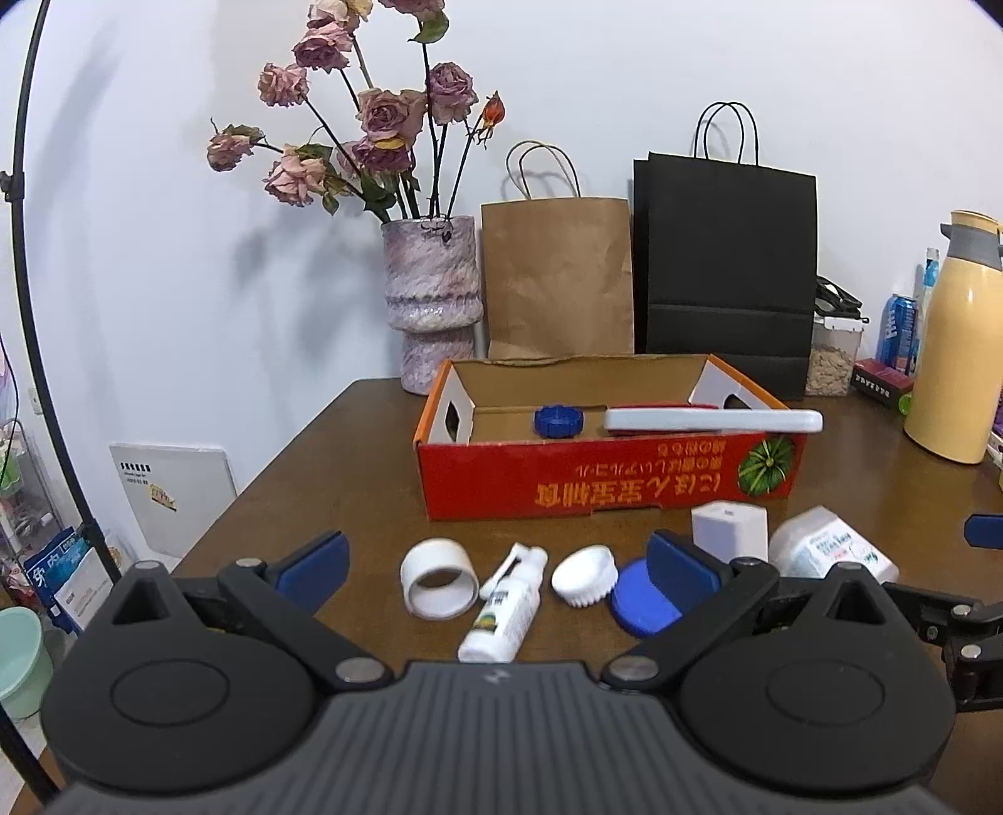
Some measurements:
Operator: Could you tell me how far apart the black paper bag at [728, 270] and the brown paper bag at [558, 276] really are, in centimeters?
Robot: 23cm
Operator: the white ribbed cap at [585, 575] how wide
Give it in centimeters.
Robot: 4cm
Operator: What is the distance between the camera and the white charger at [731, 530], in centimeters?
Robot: 25cm
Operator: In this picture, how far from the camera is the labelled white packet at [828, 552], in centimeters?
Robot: 23cm
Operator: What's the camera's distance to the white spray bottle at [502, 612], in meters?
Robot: 0.24m
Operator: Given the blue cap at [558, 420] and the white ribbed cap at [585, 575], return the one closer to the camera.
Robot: the white ribbed cap
